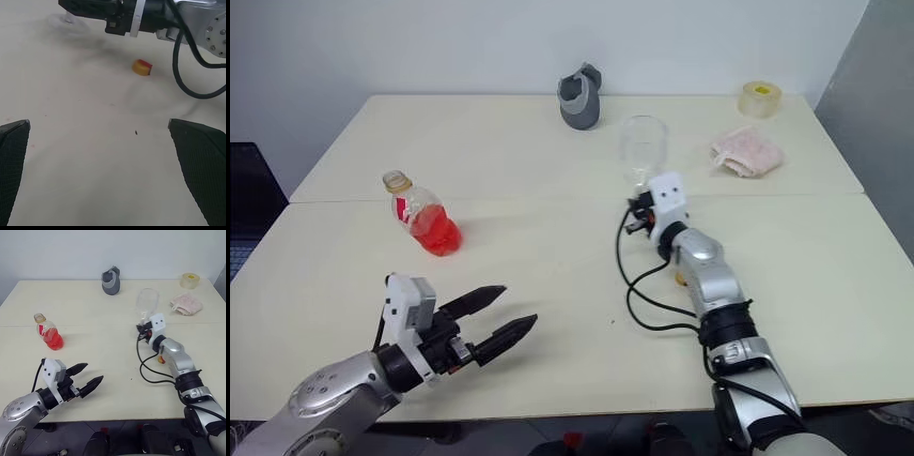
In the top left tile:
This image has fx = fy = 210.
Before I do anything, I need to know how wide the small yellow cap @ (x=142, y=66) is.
30 millimetres.
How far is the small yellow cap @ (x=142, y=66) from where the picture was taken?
325 millimetres.
